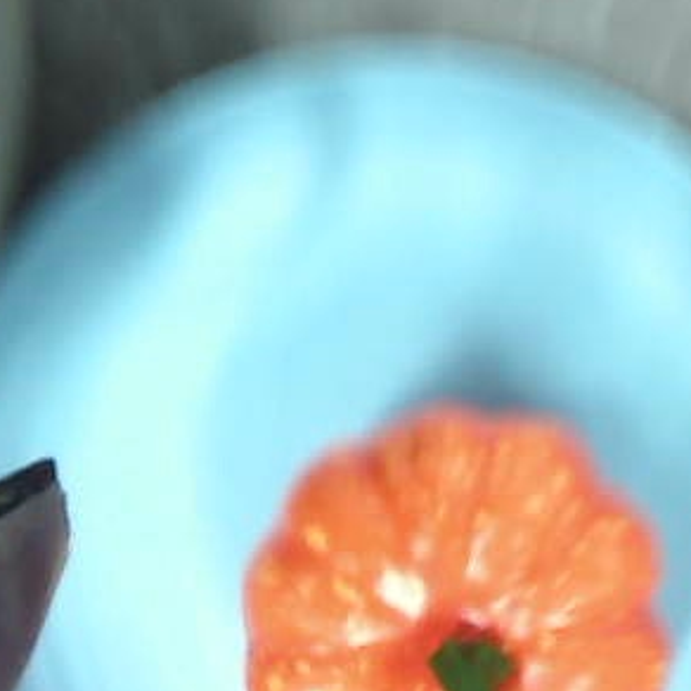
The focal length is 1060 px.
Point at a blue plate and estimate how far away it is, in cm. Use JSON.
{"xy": [379, 263], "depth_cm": 25.4}
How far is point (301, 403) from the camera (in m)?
0.249
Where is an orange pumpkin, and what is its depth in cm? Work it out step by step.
Location: (453, 644)
Endpoints: (248, 623), (652, 613)
Apparent span = √((652 - 248)² + (623 - 613)²) = 404 px
Actual span ≈ 7.1 cm
Depth = focal length × actual span / apparent span = 1060 × 7.1 / 404 = 18.6 cm
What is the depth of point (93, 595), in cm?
24.0
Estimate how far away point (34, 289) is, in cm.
23.4
